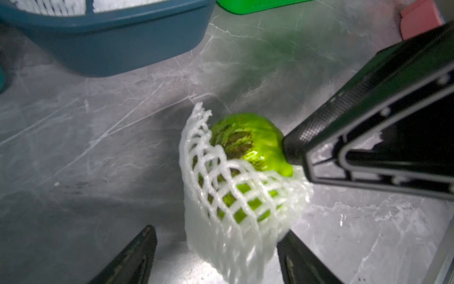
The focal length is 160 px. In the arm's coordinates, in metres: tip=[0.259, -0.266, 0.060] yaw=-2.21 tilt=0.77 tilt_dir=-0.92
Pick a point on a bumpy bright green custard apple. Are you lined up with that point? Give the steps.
Bumpy bright green custard apple: pixel (249, 138)
Spot straight below the gripper: (204, 218)
Gap right in the image: about 0.012 m
Gap up in the image: about 0.050 m
Image right, in the arm's axes = (cos(yaw), sin(yaw)) = (cos(-2.21), sin(-2.21)) = (-0.597, -0.803)
Image up, in the arm's axes = (-sin(yaw), cos(yaw)) = (0.803, -0.597)
Move = gap right * image right + gap up * image up = 0.012 * (-0.597, -0.803) + 0.050 * (0.803, -0.597) = (0.033, -0.039) m
New position = tip + move = (0.259, -0.266) + (0.033, -0.039) = (0.292, -0.305) m
Distance to move = sqrt(0.033^2 + (-0.039)^2) = 0.051 m
Lined up (within 0.02 m)? 0.051 >= 0.02, so no
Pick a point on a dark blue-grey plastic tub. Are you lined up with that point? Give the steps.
Dark blue-grey plastic tub: pixel (107, 43)
Spot straight below the gripper: (204, 218)
Gap right in the image: about -0.075 m
Gap up in the image: about 0.110 m
Image right, in the arm's axes = (cos(yaw), sin(yaw)) = (cos(-2.21), sin(-2.21)) = (-0.597, -0.803)
Image up, in the arm's axes = (-sin(yaw), cos(yaw)) = (0.803, -0.597)
Move = gap right * image right + gap up * image up = -0.075 * (-0.597, -0.803) + 0.110 * (0.803, -0.597) = (0.133, -0.005) m
New position = tip + move = (0.259, -0.266) + (0.133, -0.005) = (0.392, -0.271) m
Distance to move = sqrt(0.133^2 + (-0.005)^2) = 0.133 m
Lined up (within 0.02 m)? 0.133 >= 0.02, so no
